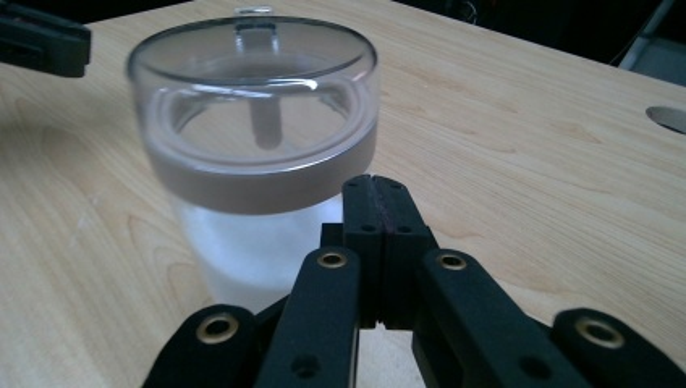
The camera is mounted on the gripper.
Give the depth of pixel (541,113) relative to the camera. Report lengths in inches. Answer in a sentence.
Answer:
The camera sees pixel (541,113) at a depth of 11.9 inches.
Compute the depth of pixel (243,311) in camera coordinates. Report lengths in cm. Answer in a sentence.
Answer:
The distance between the lens and pixel (243,311) is 6.1 centimeters.
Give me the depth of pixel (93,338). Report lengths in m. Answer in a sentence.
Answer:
In this image, the depth of pixel (93,338) is roughly 0.149 meters.
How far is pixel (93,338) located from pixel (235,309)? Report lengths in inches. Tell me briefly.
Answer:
Straight-line distance, pixel (93,338) to pixel (235,309): 5.2 inches.
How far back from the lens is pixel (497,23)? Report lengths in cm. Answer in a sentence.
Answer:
From the viewpoint of this photo, pixel (497,23) is 152.6 centimeters away.
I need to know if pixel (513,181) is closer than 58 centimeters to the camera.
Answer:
yes
